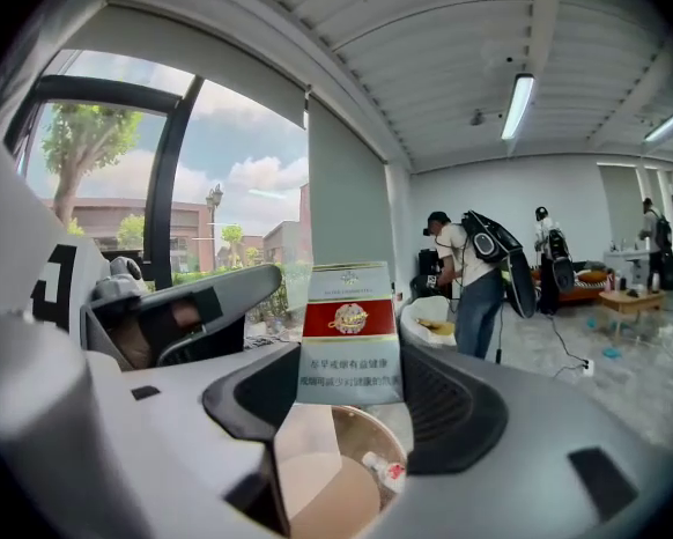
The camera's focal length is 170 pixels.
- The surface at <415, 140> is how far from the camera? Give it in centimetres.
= 225.5
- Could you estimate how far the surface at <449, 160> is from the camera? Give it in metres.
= 2.558
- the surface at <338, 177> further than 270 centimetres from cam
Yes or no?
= no
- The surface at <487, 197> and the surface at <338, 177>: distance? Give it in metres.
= 2.883
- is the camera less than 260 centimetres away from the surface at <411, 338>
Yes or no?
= yes
